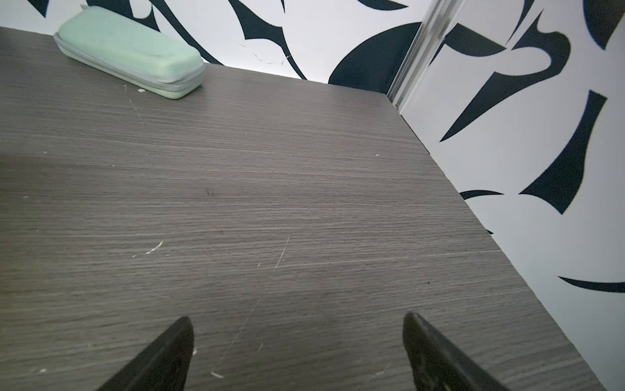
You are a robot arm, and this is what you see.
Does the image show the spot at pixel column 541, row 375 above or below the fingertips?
below
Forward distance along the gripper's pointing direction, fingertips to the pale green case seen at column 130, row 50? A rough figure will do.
22 centimetres
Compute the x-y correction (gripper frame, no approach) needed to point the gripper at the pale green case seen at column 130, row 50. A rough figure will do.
left 19 centimetres, up 11 centimetres
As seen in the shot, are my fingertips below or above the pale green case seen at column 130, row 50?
below
